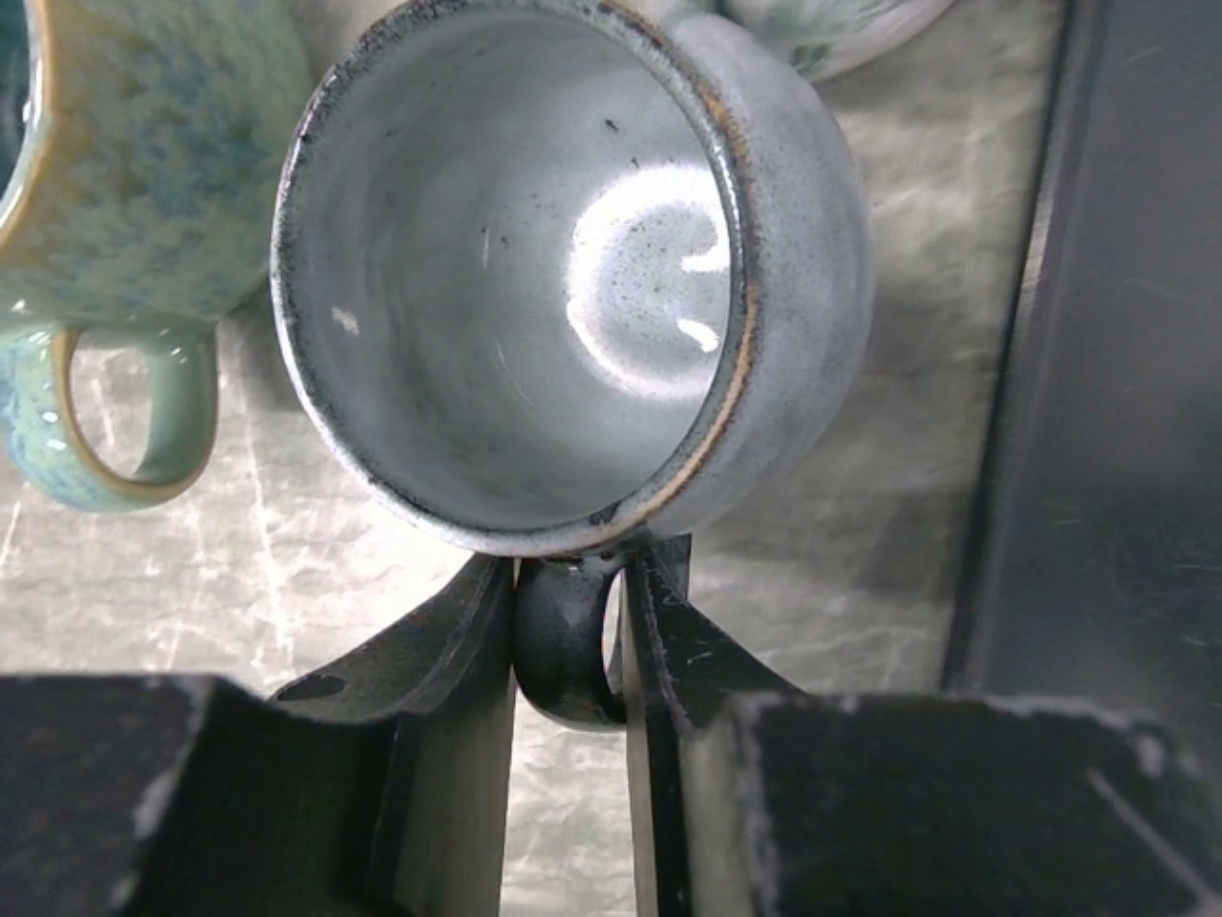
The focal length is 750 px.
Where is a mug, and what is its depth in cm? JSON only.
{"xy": [575, 249], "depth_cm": 13.9}
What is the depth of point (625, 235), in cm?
13.7
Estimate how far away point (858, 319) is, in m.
0.110
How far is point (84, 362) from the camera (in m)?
0.221
